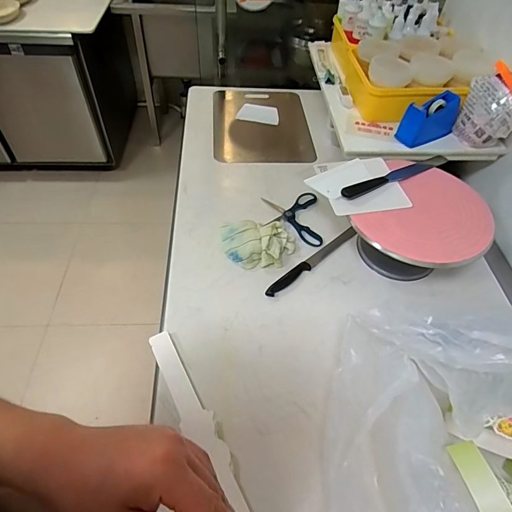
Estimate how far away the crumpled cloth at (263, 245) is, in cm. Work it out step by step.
Edge pixels: (221, 246), (295, 240)
Actual size ~ 16.6 cm
Size in pixels = sqrt((295 - 221)**2 + (246 - 240)**2) = 74 px
Focal length ~ 380 px
Depth = focal length * actual size / size in pixels = 380 * 16.6 / 74 = 85.2 cm
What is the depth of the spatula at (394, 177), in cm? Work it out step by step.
Edge pixels: (341, 196), (445, 158)
Actual size ~ 24.1 cm
Size in pixels = sqrt((445 - 341)**2 + (196 - 158)**2) = 111 px
Depth = focal length * actual size / size in pixels = 380 * 24.1 / 111 = 82.5 cm
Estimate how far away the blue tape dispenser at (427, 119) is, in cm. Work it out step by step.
Edge pixels: (395, 133), (460, 108)
Actual size ~ 16.0 cm
Size in pixels = sqrt((460 - 395)**2 + (133 - 108)**2) = 70 px
Depth = focal length * actual size / size in pixels = 380 * 16.0 / 70 = 86.9 cm
